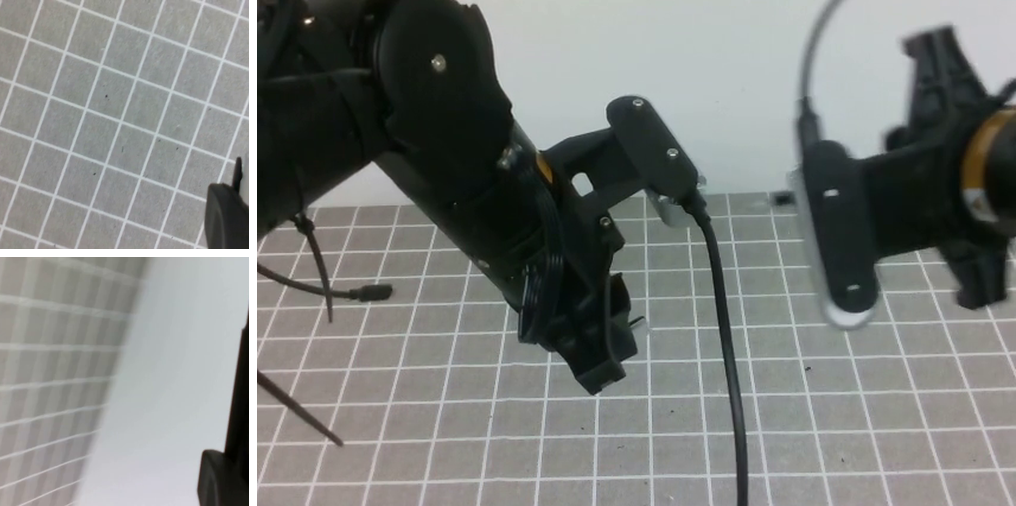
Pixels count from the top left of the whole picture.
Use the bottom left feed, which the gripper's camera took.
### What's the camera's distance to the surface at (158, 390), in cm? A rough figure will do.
44 centimetres

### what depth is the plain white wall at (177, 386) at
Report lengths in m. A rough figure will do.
0.42 metres

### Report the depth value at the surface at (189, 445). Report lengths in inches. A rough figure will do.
17 inches

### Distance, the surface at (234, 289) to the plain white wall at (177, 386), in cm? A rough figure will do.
13 centimetres

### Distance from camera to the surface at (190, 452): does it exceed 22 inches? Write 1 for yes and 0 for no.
0

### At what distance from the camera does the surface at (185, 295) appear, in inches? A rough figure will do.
16 inches

